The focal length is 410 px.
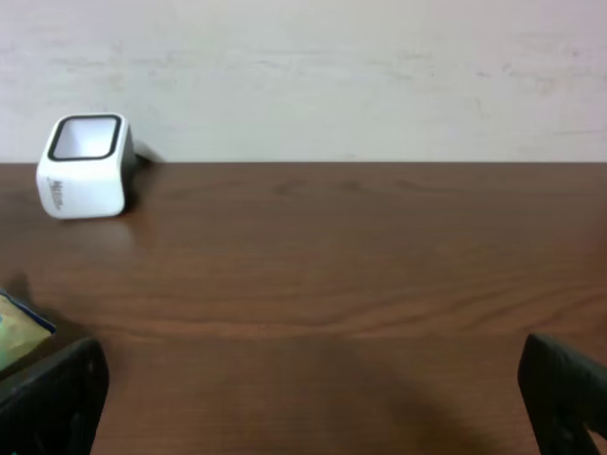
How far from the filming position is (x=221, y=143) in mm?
588

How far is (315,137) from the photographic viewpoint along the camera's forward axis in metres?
0.588

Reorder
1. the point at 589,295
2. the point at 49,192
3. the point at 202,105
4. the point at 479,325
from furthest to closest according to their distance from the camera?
the point at 202,105, the point at 49,192, the point at 589,295, the point at 479,325

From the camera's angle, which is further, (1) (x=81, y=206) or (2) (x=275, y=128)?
(2) (x=275, y=128)

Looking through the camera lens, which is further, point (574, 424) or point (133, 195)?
point (133, 195)

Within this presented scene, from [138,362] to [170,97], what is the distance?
0.380 metres

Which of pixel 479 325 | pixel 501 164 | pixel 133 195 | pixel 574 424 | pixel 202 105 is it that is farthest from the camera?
pixel 501 164

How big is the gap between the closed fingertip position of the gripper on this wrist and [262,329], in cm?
23.6

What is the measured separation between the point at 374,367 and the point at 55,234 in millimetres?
358

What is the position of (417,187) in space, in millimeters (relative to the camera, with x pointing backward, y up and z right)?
(-538, 52, 150)

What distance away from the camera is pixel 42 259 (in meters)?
0.398

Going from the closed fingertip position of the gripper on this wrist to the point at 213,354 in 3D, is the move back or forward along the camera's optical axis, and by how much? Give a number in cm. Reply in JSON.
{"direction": "forward", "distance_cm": 20.6}

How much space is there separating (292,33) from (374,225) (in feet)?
0.877

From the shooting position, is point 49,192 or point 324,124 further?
point 324,124

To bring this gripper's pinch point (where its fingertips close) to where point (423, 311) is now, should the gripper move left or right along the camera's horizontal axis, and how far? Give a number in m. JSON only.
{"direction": "right", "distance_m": 0.099}

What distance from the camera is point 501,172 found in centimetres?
58.5

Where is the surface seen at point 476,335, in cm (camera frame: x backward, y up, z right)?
(-31.8, -8.4, 13.5)

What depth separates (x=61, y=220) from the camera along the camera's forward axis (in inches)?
18.13

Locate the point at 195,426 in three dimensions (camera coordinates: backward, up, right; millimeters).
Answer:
(-254, -123, -67)

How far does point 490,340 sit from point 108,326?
29.9 cm

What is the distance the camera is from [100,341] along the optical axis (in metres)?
0.311

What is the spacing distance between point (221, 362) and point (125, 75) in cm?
42.0

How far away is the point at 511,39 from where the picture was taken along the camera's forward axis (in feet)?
1.733

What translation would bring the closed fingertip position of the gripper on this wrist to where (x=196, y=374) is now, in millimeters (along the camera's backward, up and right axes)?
(-192, -68, -75)

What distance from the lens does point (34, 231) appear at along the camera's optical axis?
0.440 meters

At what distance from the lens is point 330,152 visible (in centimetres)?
60.1

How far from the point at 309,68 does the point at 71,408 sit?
0.523 metres
